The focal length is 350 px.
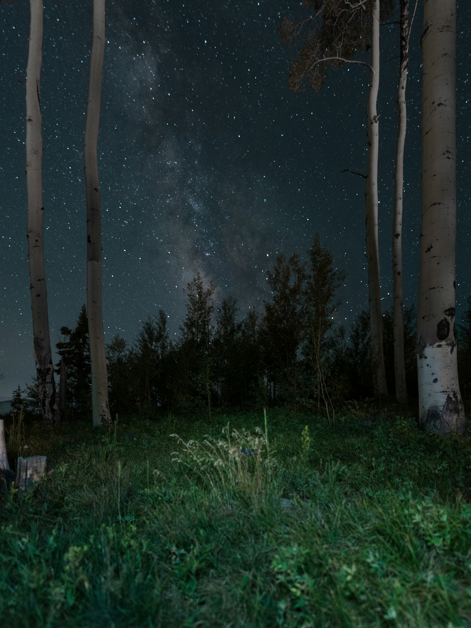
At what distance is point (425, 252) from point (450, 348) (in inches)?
62.0

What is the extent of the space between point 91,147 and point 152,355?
11.9 metres

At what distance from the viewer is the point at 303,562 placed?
188cm

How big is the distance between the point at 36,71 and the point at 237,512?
12.7m

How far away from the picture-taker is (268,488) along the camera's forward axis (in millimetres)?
2707

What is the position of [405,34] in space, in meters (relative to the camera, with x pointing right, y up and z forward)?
(6.26, 10.30, 12.80)

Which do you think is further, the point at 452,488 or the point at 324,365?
the point at 324,365

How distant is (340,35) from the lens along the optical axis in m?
12.4

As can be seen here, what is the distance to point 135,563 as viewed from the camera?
1962mm

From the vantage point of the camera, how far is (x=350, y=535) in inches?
81.2

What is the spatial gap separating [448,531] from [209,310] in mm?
18637

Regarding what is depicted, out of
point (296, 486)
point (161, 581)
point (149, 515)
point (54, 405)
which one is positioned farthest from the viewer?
point (54, 405)

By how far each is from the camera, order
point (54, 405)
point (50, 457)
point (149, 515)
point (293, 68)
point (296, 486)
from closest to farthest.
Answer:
point (149, 515) < point (296, 486) < point (50, 457) < point (54, 405) < point (293, 68)

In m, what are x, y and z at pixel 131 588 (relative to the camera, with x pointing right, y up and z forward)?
(-0.52, -1.36, 1.72)

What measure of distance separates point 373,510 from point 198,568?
3.88 feet

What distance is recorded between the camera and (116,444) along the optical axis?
6.02 metres

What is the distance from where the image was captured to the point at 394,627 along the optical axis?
144 cm

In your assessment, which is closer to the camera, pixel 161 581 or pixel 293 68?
pixel 161 581

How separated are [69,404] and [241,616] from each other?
2183cm

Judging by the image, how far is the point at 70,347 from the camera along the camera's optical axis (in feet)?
84.3

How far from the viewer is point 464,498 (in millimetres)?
2736

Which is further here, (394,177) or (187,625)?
(394,177)

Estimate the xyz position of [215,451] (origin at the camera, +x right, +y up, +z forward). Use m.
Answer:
(-0.19, -1.27, 3.22)
